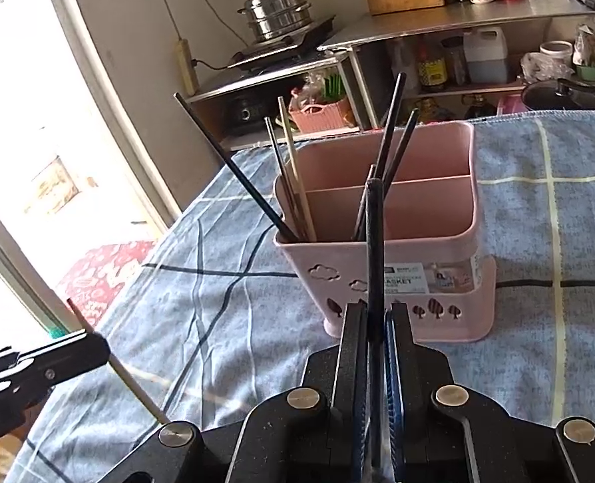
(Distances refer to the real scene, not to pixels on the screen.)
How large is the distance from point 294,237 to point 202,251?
26.7cm

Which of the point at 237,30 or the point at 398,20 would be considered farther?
the point at 237,30

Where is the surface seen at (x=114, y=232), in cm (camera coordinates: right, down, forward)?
(-124.1, -4.3, 257.5)

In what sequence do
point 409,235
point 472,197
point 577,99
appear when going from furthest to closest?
point 577,99 > point 409,235 > point 472,197

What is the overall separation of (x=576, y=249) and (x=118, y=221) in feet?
9.27

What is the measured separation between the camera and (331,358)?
0.10m

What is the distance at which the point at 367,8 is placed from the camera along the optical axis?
4.868 feet

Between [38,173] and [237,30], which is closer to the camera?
[237,30]

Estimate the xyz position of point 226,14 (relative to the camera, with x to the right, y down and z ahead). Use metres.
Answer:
(-0.371, -1.039, 1.691)

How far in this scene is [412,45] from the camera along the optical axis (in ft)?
4.59

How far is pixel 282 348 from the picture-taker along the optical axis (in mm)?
362

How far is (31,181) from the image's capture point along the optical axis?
3417 mm

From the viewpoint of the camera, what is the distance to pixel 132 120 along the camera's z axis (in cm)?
141.6

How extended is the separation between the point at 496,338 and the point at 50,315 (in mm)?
1413

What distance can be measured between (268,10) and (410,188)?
4.459ft

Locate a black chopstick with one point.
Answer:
(373,233)

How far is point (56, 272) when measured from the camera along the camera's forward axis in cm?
255.8

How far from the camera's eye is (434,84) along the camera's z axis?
1.45 m
